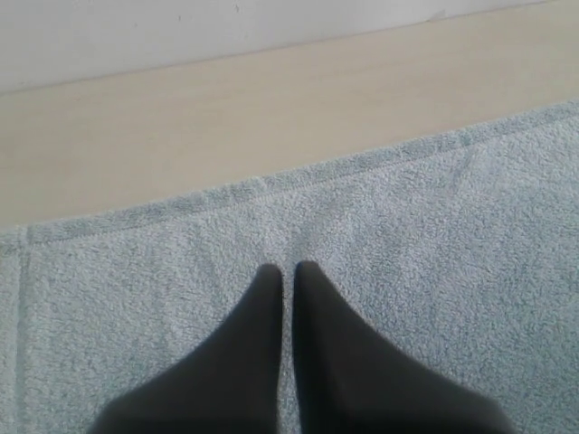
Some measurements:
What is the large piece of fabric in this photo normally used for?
It is normally used for drying or wiping things.
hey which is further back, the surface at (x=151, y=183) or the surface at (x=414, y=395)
The surface at (x=151, y=183).
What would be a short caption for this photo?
Gripper above a pale blue-grey towel
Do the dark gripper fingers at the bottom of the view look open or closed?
They look almost closed, with only a narrow gap between the tips.
